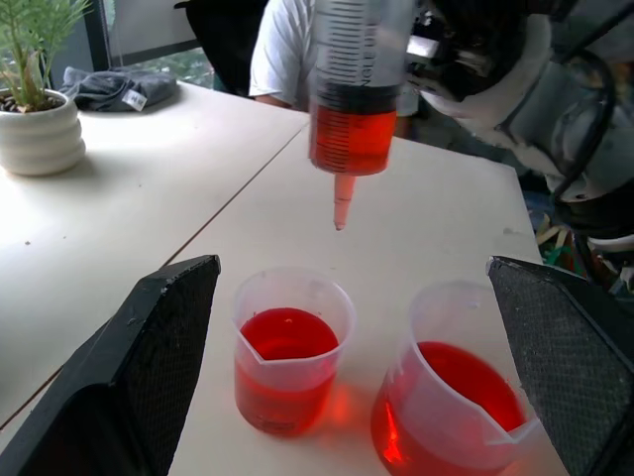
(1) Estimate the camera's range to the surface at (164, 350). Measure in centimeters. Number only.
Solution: 6.9
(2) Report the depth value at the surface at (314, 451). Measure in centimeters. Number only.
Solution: 25.6
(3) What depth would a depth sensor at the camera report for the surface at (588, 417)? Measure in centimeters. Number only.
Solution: 6.3
